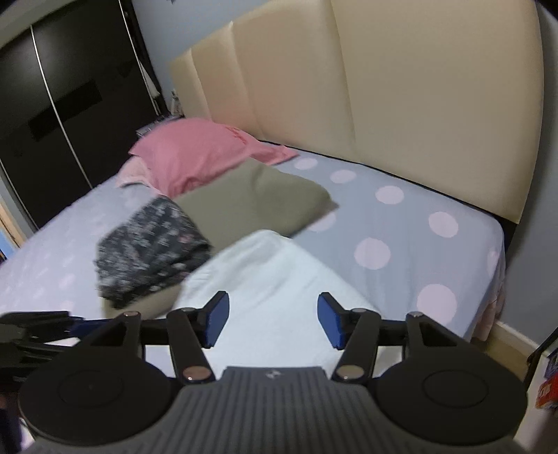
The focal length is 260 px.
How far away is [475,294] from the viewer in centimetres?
32.1

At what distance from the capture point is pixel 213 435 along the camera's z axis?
0.037m

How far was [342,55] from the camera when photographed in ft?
1.631

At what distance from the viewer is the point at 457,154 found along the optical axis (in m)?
0.419

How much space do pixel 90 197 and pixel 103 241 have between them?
3.363 ft

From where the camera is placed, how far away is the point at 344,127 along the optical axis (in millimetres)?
647

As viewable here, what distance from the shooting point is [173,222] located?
1.691 ft

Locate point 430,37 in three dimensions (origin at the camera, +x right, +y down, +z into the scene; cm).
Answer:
(28.4, -36.5, 30.8)

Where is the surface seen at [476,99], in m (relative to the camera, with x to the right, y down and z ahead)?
(0.363, -0.244, 0.314)

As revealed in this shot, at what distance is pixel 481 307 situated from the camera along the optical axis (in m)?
0.325

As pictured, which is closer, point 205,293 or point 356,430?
point 356,430

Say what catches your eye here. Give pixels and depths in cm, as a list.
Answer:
- dotted bed (411, 223): 46.4 cm

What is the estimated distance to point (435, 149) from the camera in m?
0.459

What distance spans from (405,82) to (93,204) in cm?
141.0

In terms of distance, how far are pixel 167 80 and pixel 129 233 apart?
1861 mm

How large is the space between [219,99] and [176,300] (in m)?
0.995

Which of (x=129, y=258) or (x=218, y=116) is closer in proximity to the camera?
(x=129, y=258)

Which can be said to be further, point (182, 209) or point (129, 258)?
point (182, 209)
